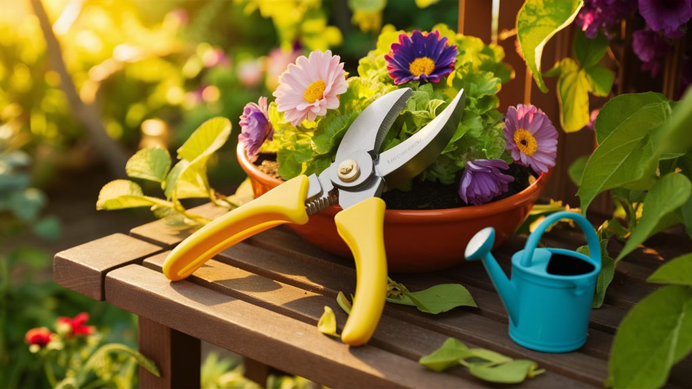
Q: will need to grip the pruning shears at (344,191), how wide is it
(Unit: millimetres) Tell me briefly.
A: Somewhere near 97 millimetres.
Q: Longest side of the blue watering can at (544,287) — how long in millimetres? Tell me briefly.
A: About 89 millimetres.
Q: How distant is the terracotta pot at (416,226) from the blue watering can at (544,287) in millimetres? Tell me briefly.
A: That's roughly 108 millimetres.
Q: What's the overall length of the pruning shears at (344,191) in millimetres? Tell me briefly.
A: Somewhere around 220 millimetres.
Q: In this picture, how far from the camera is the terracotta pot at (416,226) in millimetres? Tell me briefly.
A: 733 millimetres.
